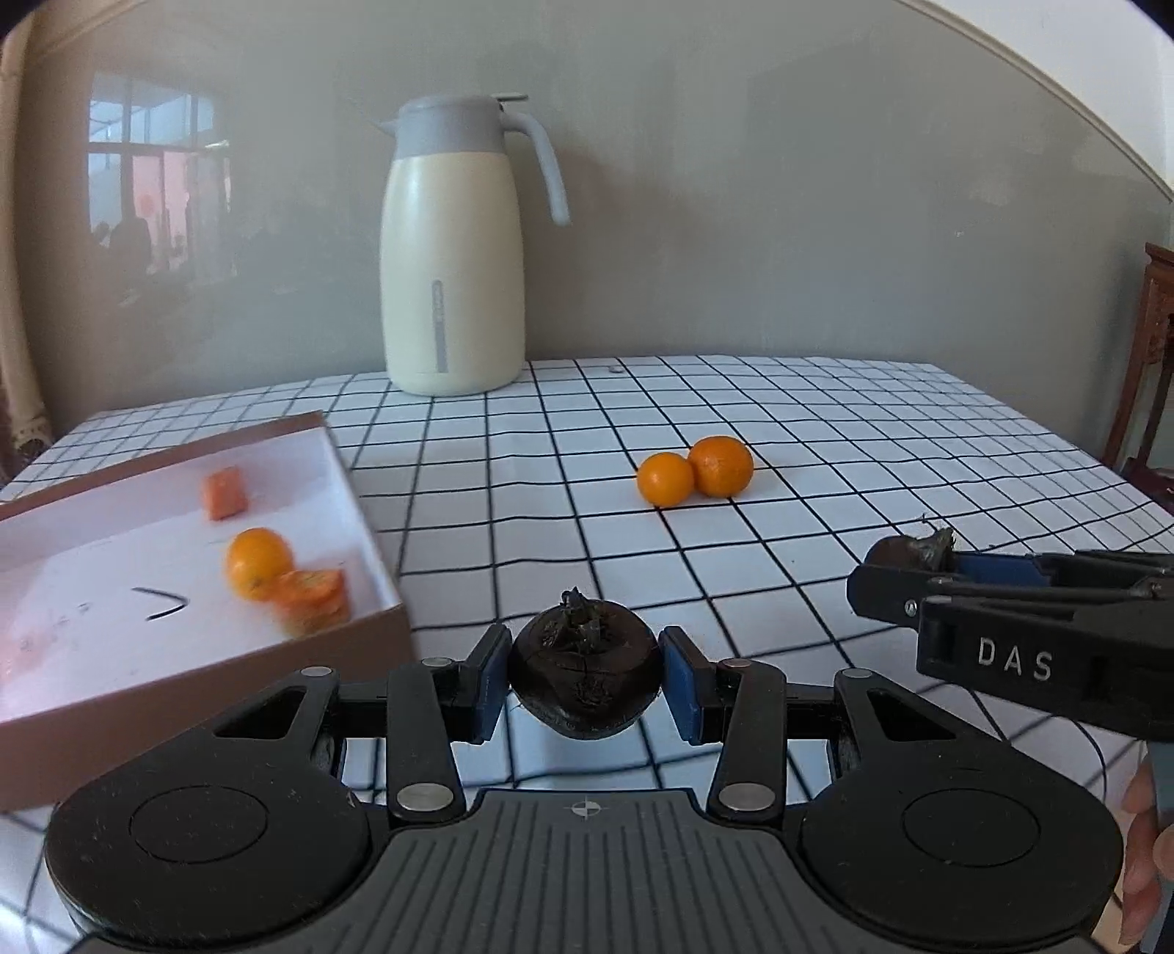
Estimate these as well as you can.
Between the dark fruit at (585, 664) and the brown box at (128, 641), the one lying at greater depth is the brown box.
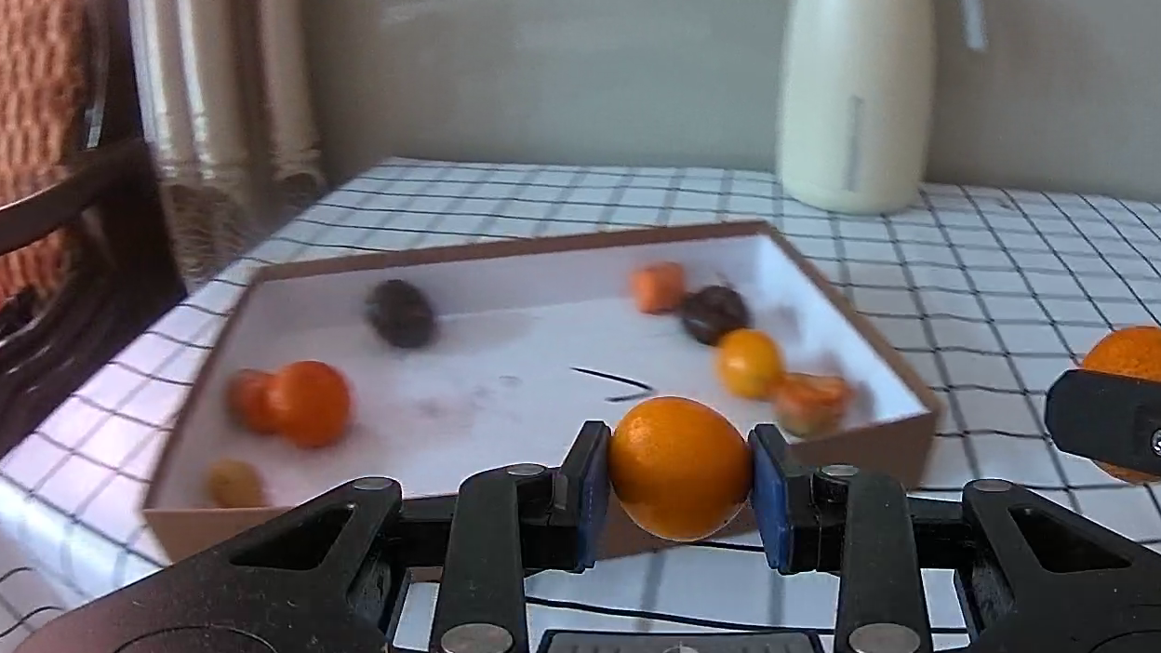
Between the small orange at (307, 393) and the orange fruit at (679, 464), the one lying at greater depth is the small orange.
